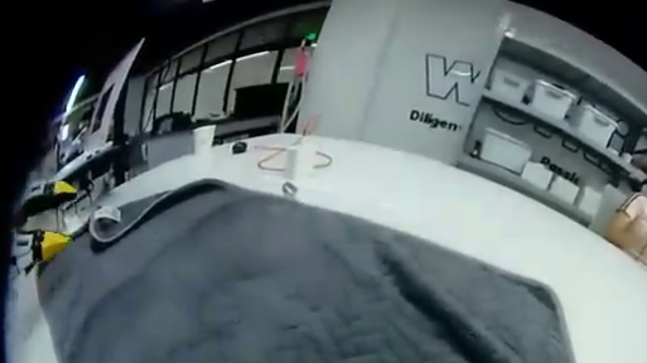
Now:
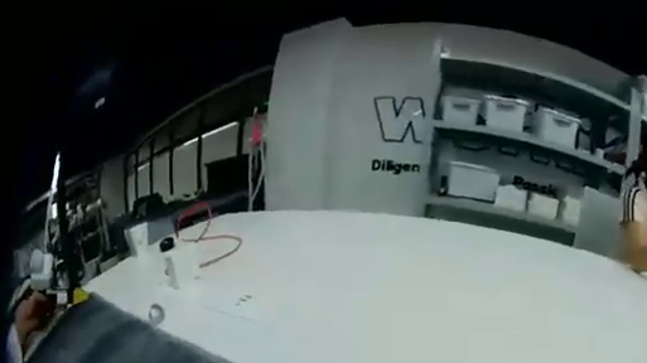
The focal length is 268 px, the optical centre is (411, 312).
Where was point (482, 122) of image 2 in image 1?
[526, 102]
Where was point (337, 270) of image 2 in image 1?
[440, 197]
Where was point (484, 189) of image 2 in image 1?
[514, 161]
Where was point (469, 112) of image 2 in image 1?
[517, 90]
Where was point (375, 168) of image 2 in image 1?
[413, 118]
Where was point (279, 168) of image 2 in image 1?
[317, 101]
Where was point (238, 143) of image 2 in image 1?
[275, 71]
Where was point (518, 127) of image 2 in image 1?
[560, 116]
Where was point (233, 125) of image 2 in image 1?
[270, 53]
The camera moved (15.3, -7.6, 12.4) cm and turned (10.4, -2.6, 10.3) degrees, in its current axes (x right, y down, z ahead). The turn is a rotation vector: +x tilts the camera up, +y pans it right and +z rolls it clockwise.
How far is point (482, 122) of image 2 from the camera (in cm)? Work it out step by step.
In image 1: (526, 102)
Lens distortion: too large to triangulate
Depth: about 153.3 cm
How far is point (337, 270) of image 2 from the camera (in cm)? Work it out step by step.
In image 1: (440, 197)
Lens distortion: too large to triangulate
Depth: about 37.8 cm
